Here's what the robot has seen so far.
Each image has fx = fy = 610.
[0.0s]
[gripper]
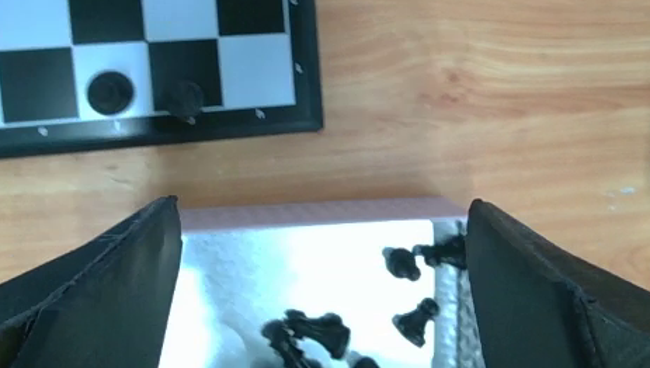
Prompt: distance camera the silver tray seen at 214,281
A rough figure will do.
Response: 12 inches

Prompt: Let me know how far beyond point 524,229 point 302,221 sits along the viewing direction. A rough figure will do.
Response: 6 inches

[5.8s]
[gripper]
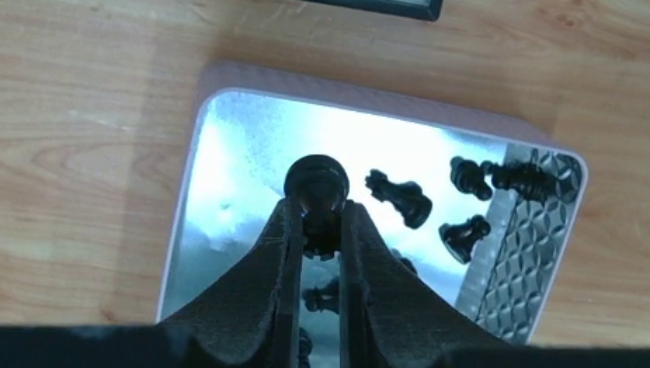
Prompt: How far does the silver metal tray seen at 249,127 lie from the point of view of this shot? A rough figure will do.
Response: 11 inches

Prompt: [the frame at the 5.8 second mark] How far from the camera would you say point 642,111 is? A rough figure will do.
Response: 12 inches

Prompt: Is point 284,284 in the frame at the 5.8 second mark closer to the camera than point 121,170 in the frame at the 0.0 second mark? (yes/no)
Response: yes

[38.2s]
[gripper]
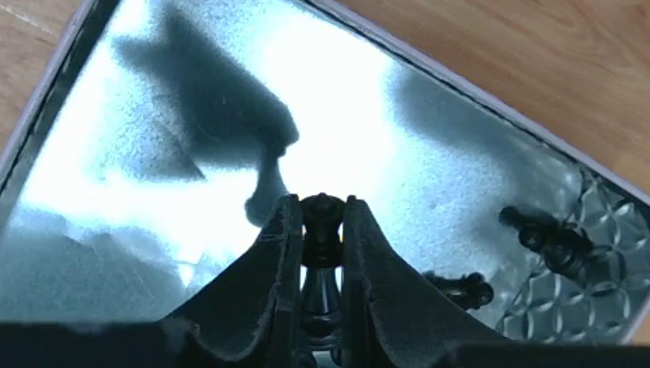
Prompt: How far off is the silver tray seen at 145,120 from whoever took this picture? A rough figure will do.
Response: 7 inches

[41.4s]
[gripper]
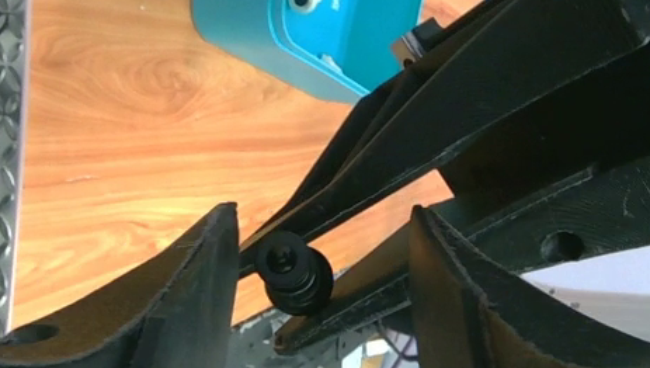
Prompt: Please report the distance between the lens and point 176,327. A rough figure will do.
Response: 3 inches

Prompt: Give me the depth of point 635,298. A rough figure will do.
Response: 19 inches

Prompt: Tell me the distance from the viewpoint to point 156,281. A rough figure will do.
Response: 4 inches

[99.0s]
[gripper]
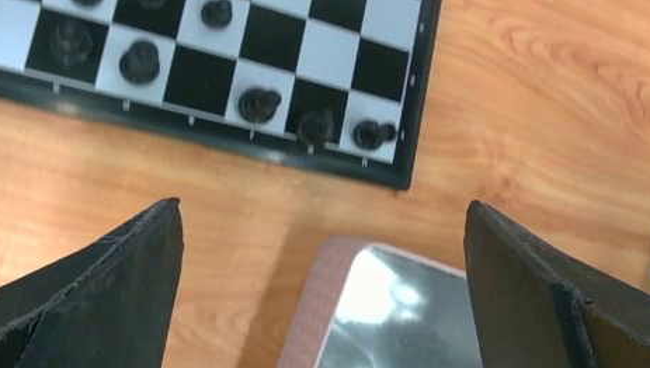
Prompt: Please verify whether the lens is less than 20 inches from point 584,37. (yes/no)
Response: yes

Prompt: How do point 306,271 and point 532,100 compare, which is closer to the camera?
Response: point 306,271

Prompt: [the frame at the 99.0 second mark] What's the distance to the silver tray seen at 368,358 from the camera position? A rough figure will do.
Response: 14 inches

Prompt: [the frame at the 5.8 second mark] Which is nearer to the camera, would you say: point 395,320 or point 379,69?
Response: point 395,320

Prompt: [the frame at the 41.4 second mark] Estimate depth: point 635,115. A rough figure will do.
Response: 5 inches

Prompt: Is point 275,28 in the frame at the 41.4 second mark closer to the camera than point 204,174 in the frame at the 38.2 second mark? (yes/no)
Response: no

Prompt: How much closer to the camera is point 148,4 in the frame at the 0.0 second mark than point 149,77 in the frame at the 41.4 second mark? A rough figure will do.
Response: 2 inches

